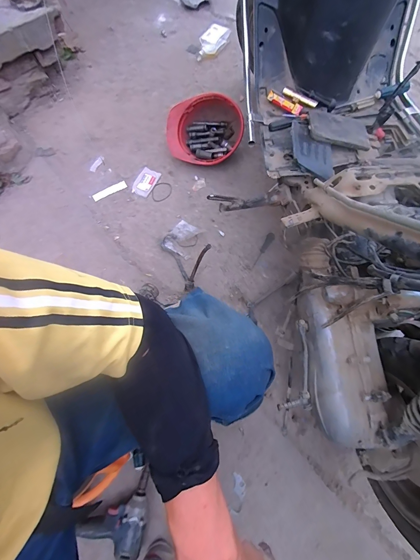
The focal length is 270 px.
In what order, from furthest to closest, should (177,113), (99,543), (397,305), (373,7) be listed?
1. (177,113)
2. (99,543)
3. (373,7)
4. (397,305)

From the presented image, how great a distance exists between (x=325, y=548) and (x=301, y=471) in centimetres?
16.4

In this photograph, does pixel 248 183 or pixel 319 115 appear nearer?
pixel 319 115

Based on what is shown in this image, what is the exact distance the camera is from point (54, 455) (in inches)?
13.56

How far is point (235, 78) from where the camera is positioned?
1196mm

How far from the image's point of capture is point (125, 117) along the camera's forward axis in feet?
3.619

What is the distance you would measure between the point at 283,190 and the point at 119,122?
797mm

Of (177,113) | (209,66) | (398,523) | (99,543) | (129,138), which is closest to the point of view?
(398,523)

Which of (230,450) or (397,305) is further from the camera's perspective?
(230,450)

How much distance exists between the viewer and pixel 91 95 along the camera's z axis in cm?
115.3

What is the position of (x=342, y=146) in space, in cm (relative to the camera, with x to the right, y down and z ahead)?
(32.5, -32.8, 65.9)

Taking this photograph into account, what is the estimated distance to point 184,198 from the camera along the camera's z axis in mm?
991

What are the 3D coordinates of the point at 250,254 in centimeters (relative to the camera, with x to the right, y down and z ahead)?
(14.0, -8.7, 92.3)

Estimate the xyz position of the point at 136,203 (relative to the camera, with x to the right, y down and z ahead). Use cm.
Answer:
(-27.1, -28.1, 98.2)

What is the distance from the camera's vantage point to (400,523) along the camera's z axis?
0.518 metres

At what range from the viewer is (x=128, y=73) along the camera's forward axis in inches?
46.86

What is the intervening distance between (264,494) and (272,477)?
43 millimetres

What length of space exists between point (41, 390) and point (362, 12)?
3.010 ft

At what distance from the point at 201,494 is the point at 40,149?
1218 millimetres

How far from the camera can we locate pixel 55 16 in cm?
96.0

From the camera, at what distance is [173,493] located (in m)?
0.256

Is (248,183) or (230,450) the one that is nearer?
(230,450)
